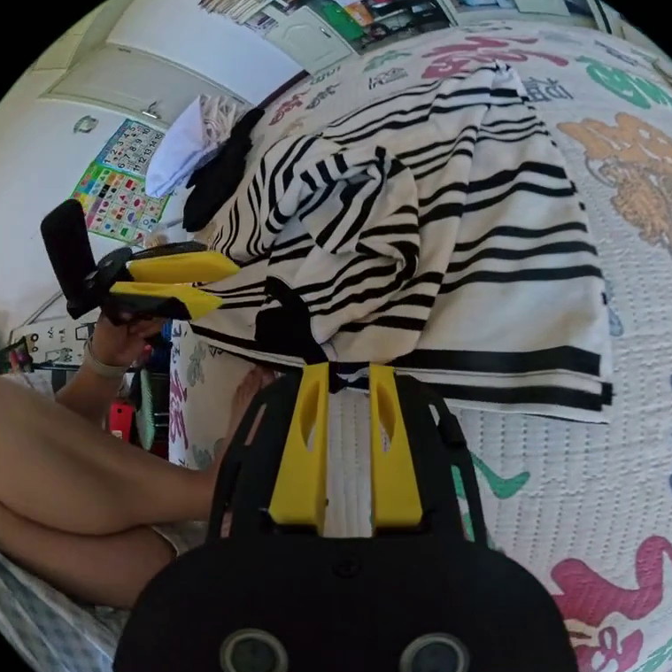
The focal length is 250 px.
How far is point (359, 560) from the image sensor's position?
0.126 feet

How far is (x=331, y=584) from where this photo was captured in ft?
0.11

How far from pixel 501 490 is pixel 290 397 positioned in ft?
0.39

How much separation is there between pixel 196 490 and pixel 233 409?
105mm

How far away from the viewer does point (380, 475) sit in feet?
0.21

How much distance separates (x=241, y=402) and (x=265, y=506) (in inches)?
9.27

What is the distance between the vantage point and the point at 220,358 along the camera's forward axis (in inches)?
12.58

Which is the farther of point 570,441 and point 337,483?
point 337,483

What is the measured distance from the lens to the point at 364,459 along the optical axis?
0.16 m

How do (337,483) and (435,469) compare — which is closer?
(435,469)

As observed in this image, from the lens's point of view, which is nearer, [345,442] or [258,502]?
[258,502]

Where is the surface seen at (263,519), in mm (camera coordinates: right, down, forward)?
(-20, 47, 53)

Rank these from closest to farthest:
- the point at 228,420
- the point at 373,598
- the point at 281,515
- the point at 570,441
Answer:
the point at 373,598 → the point at 281,515 → the point at 570,441 → the point at 228,420

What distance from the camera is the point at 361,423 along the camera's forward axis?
16.3 centimetres

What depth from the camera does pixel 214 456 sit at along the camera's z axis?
31.3 cm

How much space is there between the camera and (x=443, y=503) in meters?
0.05

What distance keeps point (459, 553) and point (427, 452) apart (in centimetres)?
3.4

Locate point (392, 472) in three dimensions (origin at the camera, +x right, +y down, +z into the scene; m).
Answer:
(0.016, 0.039, 0.064)

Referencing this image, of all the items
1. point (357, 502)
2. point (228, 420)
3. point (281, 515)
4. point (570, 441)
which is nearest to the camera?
point (281, 515)

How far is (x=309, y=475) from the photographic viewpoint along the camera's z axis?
65 mm

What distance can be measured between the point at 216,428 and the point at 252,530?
12.16 inches

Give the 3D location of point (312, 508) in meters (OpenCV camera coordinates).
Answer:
(-0.007, 0.045, 0.055)

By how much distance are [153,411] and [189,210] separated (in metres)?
0.62
